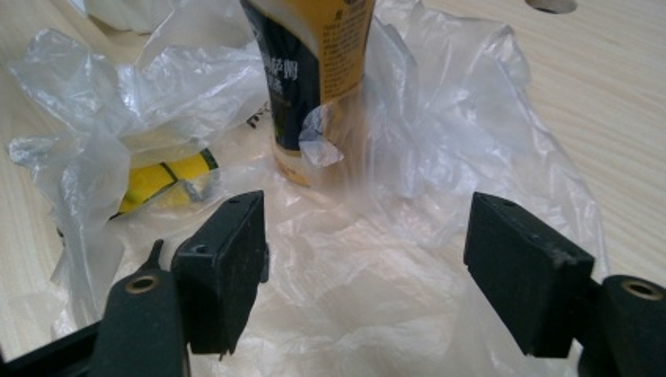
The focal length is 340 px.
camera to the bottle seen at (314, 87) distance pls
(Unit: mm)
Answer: 154 millimeters.
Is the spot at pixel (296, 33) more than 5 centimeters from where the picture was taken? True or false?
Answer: True.
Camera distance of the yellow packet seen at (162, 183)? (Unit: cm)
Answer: 19.8 centimeters.
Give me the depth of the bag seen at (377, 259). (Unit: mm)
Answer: 180 millimeters.
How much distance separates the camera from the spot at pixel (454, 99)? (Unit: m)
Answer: 0.233 meters.
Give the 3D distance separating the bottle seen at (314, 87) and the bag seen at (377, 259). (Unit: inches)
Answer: 3.7 inches.
